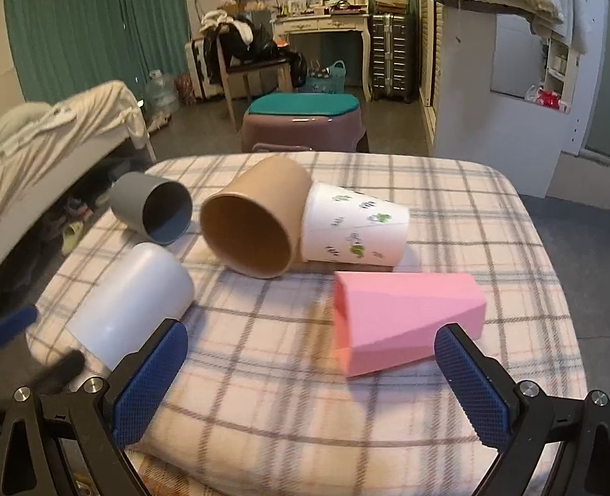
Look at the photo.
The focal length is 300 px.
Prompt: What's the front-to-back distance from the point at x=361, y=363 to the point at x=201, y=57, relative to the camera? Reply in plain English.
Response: I'd say 80.1 inches.

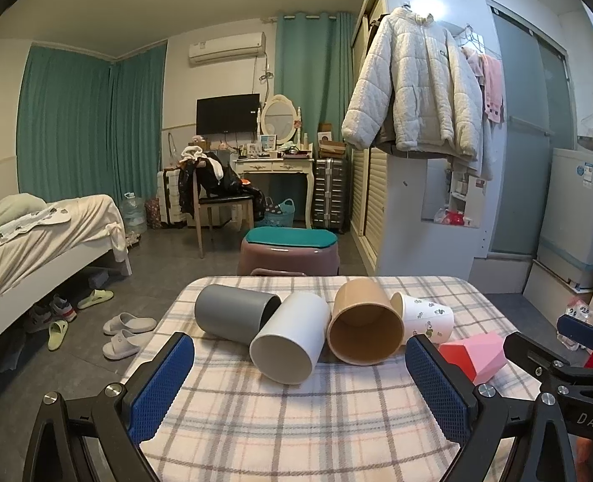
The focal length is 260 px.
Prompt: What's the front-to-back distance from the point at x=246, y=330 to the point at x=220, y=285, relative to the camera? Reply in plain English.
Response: I'd say 2.0 inches.

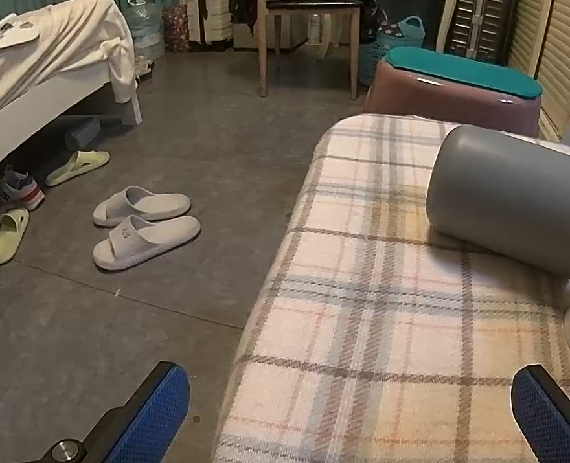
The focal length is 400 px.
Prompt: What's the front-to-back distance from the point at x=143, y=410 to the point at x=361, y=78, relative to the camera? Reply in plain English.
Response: I'd say 67.6 inches.

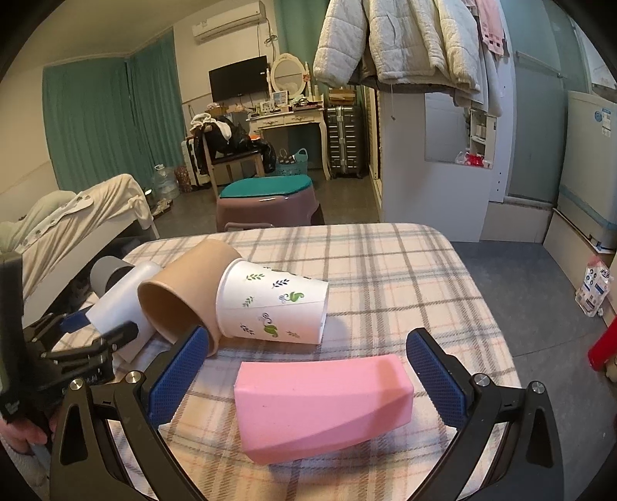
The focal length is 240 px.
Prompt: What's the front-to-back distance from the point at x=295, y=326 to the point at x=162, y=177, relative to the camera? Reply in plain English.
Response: I'd say 84.7 inches.

